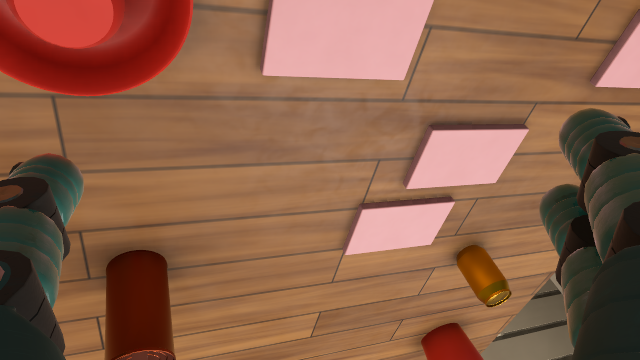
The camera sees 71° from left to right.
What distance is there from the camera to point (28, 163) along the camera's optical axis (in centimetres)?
11.9

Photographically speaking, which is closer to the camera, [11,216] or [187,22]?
[11,216]

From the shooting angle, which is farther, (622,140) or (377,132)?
(377,132)

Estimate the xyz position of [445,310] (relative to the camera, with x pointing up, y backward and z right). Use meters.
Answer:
(-0.254, -0.872, 0.244)

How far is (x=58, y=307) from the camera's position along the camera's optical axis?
52.0 cm

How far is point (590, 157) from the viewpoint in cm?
10.1

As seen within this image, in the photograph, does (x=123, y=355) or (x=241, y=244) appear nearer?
(x=123, y=355)

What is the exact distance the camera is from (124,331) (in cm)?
42.8

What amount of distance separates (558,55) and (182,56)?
393 millimetres

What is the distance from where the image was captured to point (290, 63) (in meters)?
0.38

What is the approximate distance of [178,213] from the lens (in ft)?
1.56

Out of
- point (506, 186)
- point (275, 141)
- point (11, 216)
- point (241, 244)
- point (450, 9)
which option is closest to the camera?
point (11, 216)

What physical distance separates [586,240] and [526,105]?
18.58 inches

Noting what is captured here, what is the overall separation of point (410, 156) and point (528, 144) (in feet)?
0.57

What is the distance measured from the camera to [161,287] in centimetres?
48.0

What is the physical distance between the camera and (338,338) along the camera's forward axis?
0.81 meters

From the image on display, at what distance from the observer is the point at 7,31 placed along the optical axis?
0.29 m

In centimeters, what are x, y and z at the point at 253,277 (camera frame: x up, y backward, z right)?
(-13.0, -59.9, -8.9)

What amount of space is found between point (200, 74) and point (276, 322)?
1.483ft

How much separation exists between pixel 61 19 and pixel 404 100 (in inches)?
12.43

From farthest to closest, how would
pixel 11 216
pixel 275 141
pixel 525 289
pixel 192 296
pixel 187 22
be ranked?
1. pixel 525 289
2. pixel 192 296
3. pixel 275 141
4. pixel 187 22
5. pixel 11 216

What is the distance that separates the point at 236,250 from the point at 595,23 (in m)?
0.47

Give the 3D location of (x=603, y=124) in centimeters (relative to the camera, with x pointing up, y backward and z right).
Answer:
(1.3, -10.9, 6.9)
